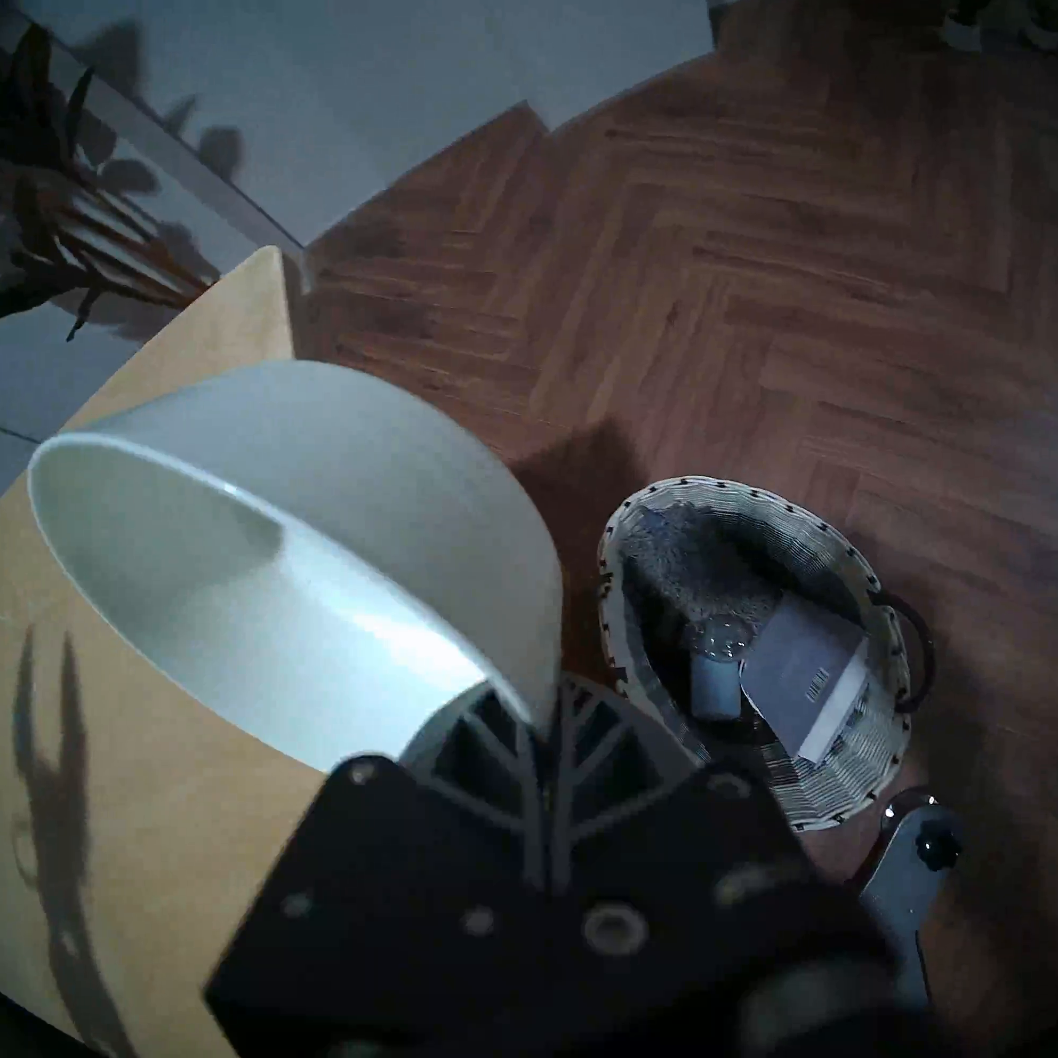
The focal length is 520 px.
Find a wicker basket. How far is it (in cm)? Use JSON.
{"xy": [792, 545], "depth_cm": 65.8}
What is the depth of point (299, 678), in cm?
16.6
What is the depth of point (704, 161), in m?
1.065
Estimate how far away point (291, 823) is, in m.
0.217
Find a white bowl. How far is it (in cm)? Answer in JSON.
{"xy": [384, 571], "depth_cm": 7.7}
